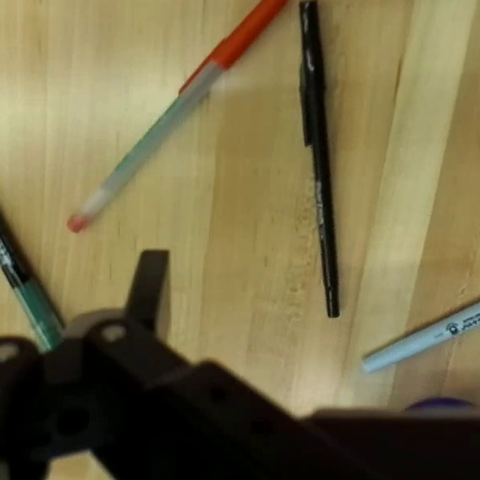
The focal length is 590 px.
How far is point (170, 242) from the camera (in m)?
0.296
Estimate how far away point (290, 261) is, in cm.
29.6
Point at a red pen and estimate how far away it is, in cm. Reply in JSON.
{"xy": [177, 113], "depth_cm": 27.5}
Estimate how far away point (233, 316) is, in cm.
30.7
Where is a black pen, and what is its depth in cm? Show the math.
Pixel: (319, 153)
Endpoints: (307, 0), (328, 317)
Size in pixels = sqrt((328 - 307)^2 + (317 - 0)^2) = 318 px
True size ≈ 15.2 cm
Depth = focal length * true size / size in pixels = 590 * 15.2 / 318 = 28.2 cm
